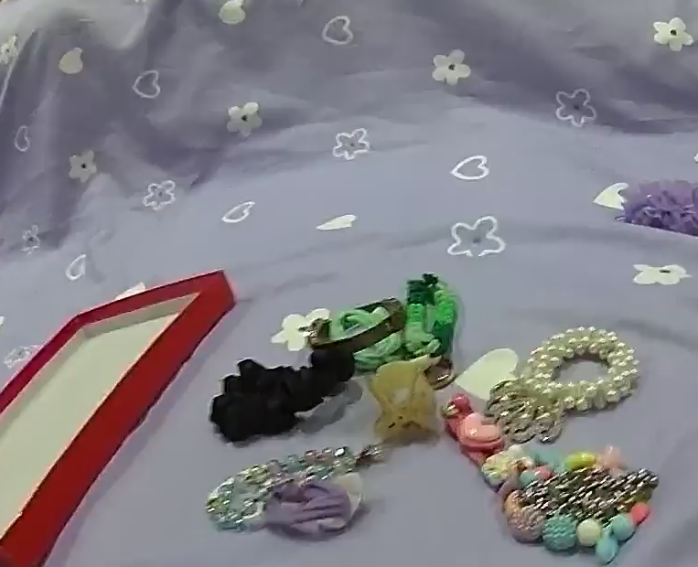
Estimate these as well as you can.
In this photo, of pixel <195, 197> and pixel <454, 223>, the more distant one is pixel <195, 197>.
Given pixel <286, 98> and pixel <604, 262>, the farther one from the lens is pixel <286, 98>.
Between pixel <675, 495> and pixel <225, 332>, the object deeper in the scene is pixel <225, 332>.
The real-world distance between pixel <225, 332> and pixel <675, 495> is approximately 33.6 cm.
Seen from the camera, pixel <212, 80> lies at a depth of 66.5 cm.
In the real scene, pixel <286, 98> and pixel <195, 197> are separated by 15.9 cm, point to point.
